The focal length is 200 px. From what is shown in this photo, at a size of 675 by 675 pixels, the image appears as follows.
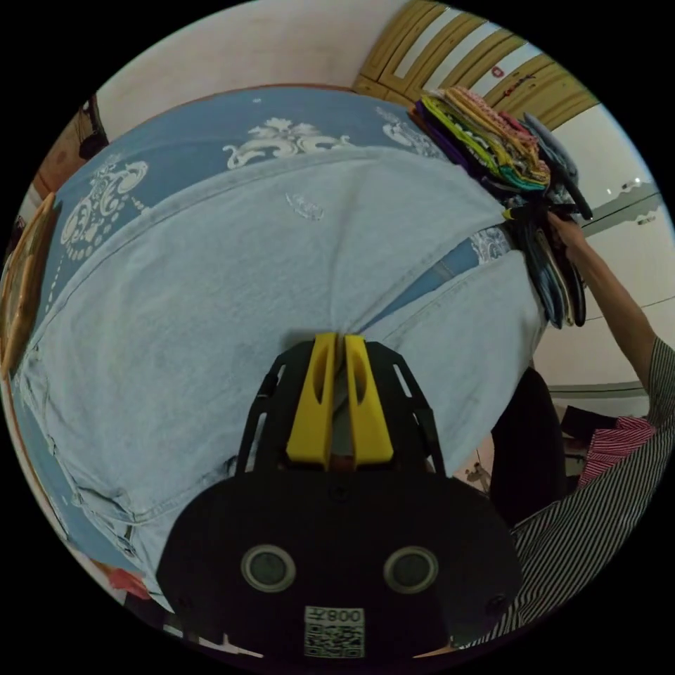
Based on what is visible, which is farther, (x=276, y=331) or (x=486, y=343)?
(x=486, y=343)

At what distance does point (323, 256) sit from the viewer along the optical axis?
24.7cm

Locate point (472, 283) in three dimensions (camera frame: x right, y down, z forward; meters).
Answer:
(0.264, -0.118, 0.331)

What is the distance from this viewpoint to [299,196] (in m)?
0.25

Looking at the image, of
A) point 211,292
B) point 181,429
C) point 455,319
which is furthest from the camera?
point 455,319

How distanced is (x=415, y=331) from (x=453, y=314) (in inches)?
3.84

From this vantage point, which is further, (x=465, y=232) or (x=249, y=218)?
(x=465, y=232)

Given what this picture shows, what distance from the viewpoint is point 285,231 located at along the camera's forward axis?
0.24m

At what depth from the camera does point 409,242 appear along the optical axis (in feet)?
0.97

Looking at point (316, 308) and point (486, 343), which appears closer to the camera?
point (316, 308)

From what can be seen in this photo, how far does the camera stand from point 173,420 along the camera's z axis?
0.504 feet

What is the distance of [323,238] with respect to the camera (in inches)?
9.94

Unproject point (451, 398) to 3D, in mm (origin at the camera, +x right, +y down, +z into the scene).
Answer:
(165, 82, 258)

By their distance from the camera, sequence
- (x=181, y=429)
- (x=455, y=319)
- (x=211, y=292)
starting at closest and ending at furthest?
(x=181, y=429), (x=211, y=292), (x=455, y=319)

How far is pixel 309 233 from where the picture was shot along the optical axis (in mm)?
248

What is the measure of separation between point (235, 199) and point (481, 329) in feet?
1.53

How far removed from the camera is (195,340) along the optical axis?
0.589 ft

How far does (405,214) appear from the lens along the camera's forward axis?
1.010 feet

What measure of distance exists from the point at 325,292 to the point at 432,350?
0.540 feet

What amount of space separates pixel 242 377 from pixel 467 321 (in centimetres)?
35.0

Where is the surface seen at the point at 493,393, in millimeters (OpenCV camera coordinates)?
(290, 95, 295)

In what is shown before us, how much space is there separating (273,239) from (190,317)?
0.469 feet

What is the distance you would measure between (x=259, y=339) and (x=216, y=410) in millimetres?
87
